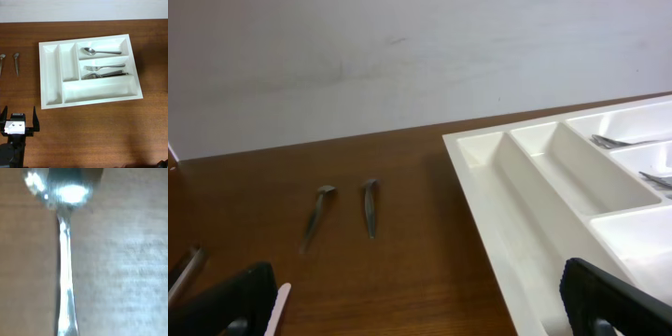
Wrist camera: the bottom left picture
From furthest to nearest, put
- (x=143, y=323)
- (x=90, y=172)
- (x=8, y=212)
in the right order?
(x=143, y=323)
(x=8, y=212)
(x=90, y=172)

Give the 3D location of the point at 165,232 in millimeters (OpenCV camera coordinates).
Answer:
(47, -12, 179)

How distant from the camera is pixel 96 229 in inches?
6.91

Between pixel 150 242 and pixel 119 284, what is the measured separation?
36mm

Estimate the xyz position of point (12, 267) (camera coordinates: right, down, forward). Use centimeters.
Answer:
(-4.5, 0.9, 18.8)

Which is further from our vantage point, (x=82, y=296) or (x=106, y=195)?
(x=82, y=296)

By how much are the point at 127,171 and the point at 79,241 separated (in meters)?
0.05

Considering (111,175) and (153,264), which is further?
(153,264)

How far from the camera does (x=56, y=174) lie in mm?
146

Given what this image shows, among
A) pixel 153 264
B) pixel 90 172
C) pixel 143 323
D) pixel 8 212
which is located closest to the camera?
pixel 90 172

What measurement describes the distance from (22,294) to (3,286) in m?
0.01

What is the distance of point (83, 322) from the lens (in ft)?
0.71

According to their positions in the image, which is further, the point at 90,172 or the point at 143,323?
the point at 143,323

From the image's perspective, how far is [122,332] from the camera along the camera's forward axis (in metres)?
0.22

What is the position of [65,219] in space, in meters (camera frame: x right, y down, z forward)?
(-0.011, -0.019, 0.170)

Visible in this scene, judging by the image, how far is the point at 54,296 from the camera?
20.2 cm

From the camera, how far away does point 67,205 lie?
0.516 ft

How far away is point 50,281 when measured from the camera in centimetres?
19.5

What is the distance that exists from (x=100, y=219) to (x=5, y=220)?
2.15 inches

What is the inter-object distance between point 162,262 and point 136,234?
2.7cm

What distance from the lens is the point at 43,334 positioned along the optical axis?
0.22m

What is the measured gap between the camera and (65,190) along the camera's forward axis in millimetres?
150
